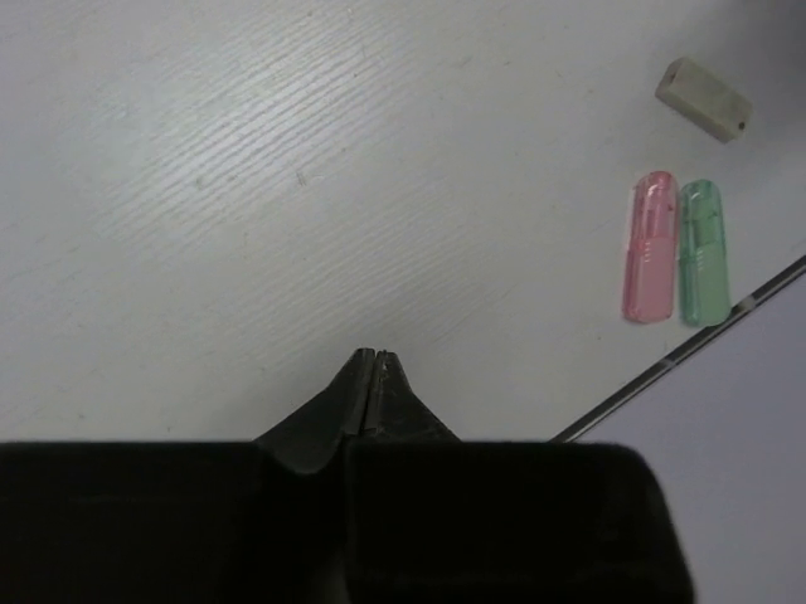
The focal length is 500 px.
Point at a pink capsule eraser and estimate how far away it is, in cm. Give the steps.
Pixel: (652, 235)
Edges: (647, 323), (655, 173)
Span in pixels = √((655 - 647)² + (323 - 173)²) = 150 px
Actual span ≈ 8.4 cm
Depth = focal length · actual span / span in pixels = 500 · 8.4 / 150 = 28.0 cm
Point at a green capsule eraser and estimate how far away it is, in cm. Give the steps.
Pixel: (703, 252)
Edges: (695, 182), (707, 325)
Span in pixels = √((707 - 695)² + (325 - 182)²) = 144 px
Actual span ≈ 8.4 cm
Depth = focal length · actual span / span in pixels = 500 · 8.4 / 144 = 29.2 cm
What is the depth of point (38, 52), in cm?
21.7
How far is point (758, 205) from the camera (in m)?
0.299
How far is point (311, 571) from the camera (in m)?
0.061
